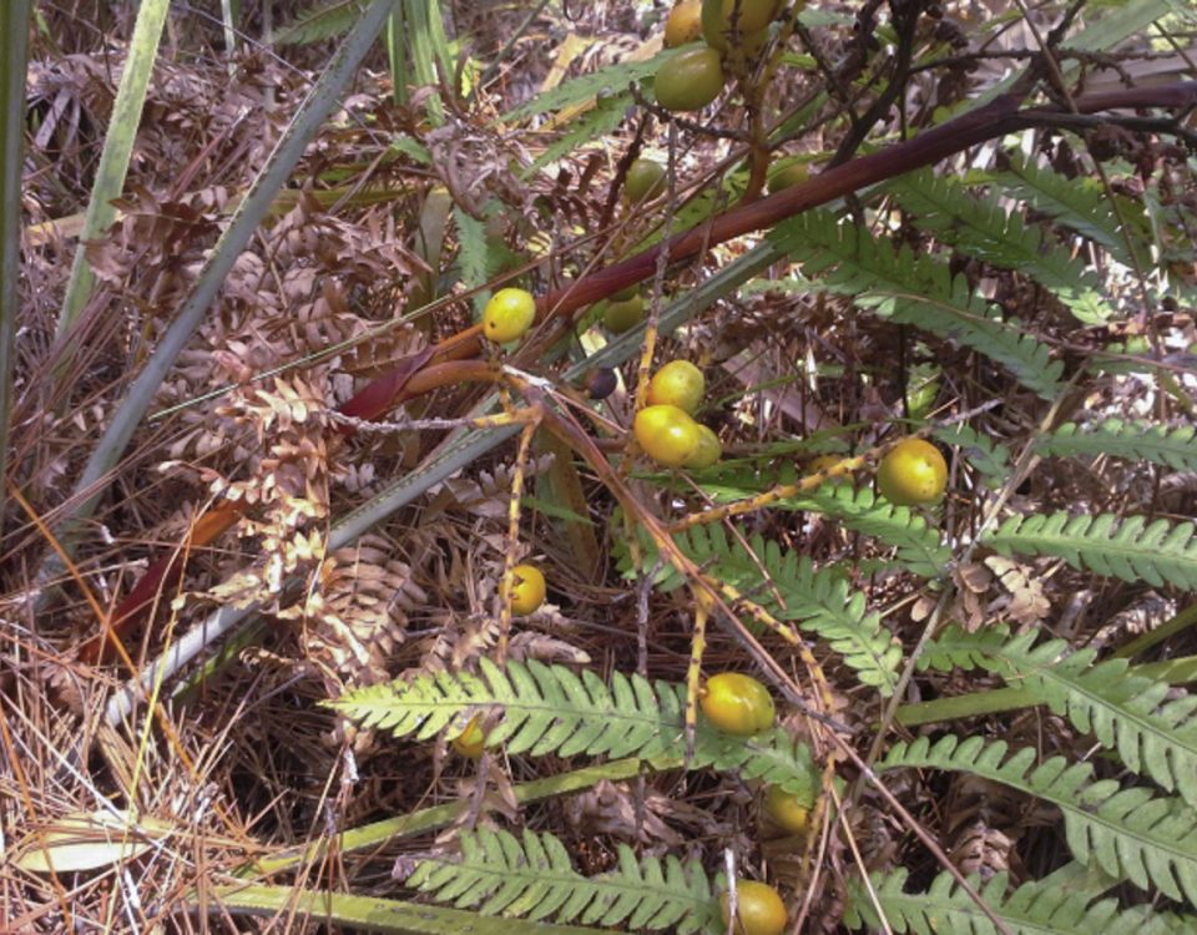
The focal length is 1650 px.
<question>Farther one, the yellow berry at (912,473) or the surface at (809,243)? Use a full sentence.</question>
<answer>Comparing the surface at (809,243) and the yellow berry at (912,473), the more distant object is the surface at (809,243).</answer>
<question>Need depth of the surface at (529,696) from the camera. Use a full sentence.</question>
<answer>In camera coordinates, the surface at (529,696) has a depth of 437 mm.</answer>
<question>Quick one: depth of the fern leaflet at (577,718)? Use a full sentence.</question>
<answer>From the viewpoint of this photo, the fern leaflet at (577,718) is 437 mm away.</answer>
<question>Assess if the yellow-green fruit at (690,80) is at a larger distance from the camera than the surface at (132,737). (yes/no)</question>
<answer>no</answer>
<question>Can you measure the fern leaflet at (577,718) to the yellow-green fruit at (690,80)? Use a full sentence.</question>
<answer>distance from the fern leaflet at (577,718) to the yellow-green fruit at (690,80) is roughly 169 mm</answer>
